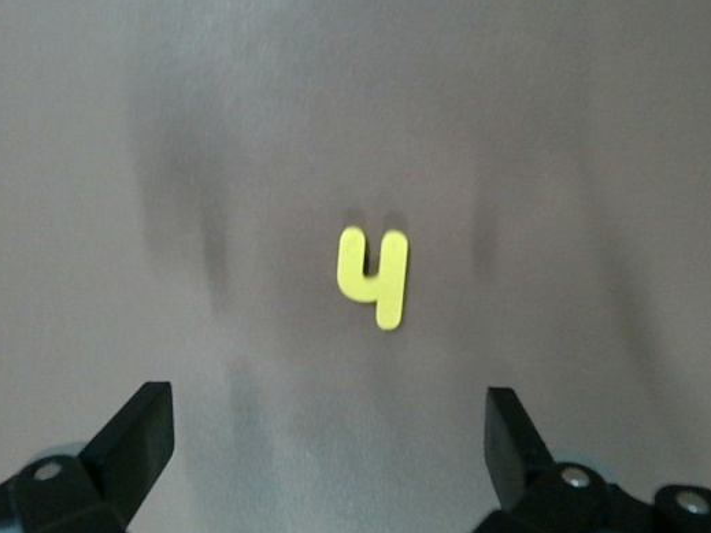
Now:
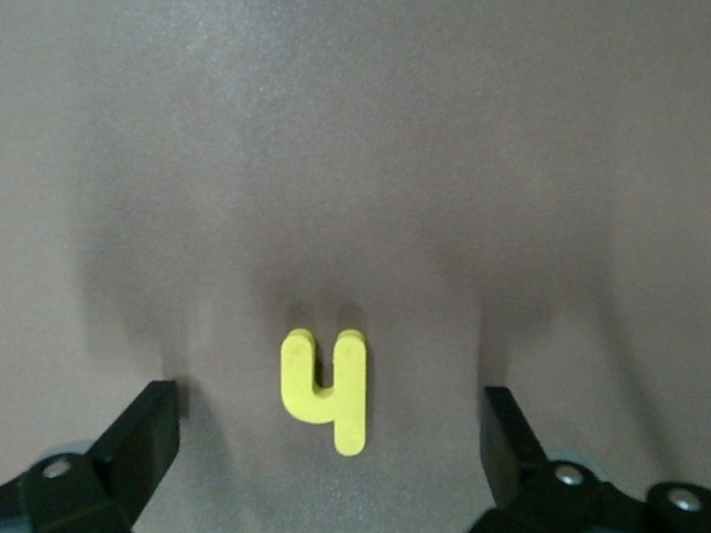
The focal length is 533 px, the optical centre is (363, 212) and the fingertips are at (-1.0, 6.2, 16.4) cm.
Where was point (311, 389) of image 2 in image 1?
[361, 274]
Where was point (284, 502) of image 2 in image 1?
[329, 366]
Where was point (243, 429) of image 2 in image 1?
[300, 305]
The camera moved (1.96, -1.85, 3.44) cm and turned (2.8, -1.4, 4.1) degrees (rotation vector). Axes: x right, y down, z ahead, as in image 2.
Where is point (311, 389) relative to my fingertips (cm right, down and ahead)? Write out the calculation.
Same point in image 1: (361, 274)
Lens distortion: small
Without the rotation = (361, 274) rotated by (-2.8, 1.4, -4.1) degrees = (379, 300)
Disparity in y = 300 - 389 = -89 px
Pixels from centre = 300 - 212 = 88 px
Depth = (focal length · move down - pixels from centre · move ahead) / disparity = (533 · (-1.85) - 88 · 3.44) / (-89) = (-986.05 - 302.72) / (-89) = -1288.77 / (-89) = 14.5 cm
Right of the camera = (x - centre x) · depth / focal length = (311 - 363) · 14.5 / 533 = -1.4 cm
Down from the camera = (y - centre y) · depth / focal length = (389 - 212) · 14.5 / 533 = 4.8 cm
Offset = (right, down, depth) - fingertips = (-1.4, 4.8, 14.5) - (-1.0, 6.2, 16.4) = (-0.4, -1.4, -1.9) cm
Would the fingertips close on that exact spot? maybe
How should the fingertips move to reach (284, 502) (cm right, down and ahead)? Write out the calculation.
Same point in image 1: (329, 366)
Lens distortion: small
Without the rotation = (329, 366) rotated by (-2.8, 1.4, -4.1) degrees = (354, 396)
Disparity in y = 396 - 502 = -106 px
Pixels from centre = 396 - 212 = 184 px
Depth = (focal length · move down - pixels from centre · move ahead) / disparity = (533 · (-1.85) - 184 · 3.44) / (-106) = (-986.05 - 632.96) / (-106) = -1619.01 / (-106) = 15.3 cm
Right of the camera = (x - centre x) · depth / focal length = (284 - 363) · 15.3 / 533 = -2.3 cm
Down from the camera = (y - centre y) · depth / focal length = (502 - 212) · 15.3 / 533 = 8.3 cm
Offset = (right, down, depth) - fingertips = (-2.3, 8.3, 15.3) - (-1.0, 6.2, 16.4) = (-1.3, 2.1, -1.1) cm
Would the fingertips close on that exact spot? no
